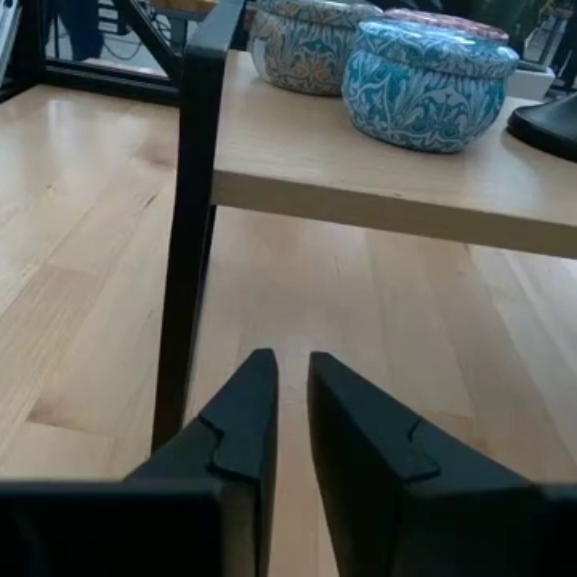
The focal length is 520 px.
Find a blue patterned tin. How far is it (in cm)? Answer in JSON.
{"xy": [427, 72], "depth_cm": 18.0}
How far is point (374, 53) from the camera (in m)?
0.188
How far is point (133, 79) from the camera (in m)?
0.699
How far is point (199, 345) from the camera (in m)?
0.306
